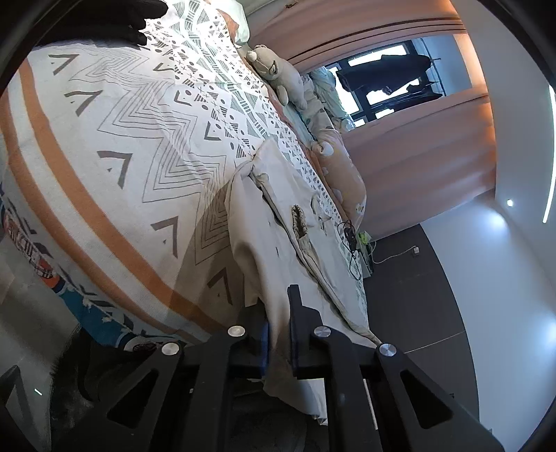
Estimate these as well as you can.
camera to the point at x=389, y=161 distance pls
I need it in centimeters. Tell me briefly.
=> In camera coordinates, the point at x=389, y=161 has a depth of 166.3 centimeters.
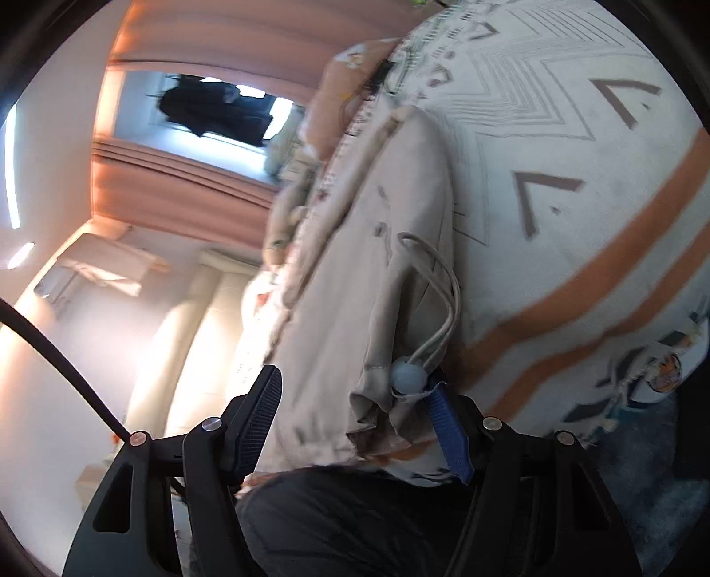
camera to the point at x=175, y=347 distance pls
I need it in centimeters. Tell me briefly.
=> In camera coordinates, the point at x=175, y=347 has a depth of 149.8 centimeters.
